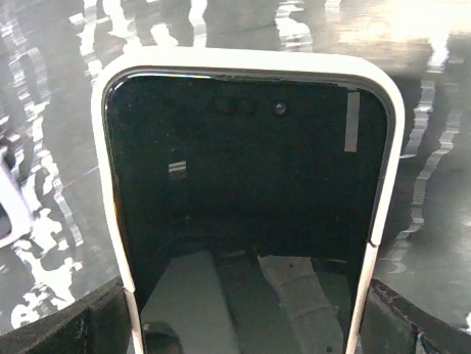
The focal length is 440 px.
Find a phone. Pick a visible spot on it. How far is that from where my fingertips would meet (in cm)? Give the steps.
Where the fingertips would meet: at (246, 287), depth ≈ 14.9 cm
Phone: at (248, 137), depth ≈ 10.7 cm
Ahead = object depth - fingertip depth = 10.7 - 14.9 = -4.2 cm
Right of the fingertips ≈ 0.3 cm
Down from the fingertips ≈ -4.1 cm
Distance = √(ahead² + right² + down²) = √((-4.2)² + 0.3² + (-4.1)²) = 5.9 cm
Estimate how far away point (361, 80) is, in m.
0.101
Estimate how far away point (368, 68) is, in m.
0.100
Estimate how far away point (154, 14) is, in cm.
19.8
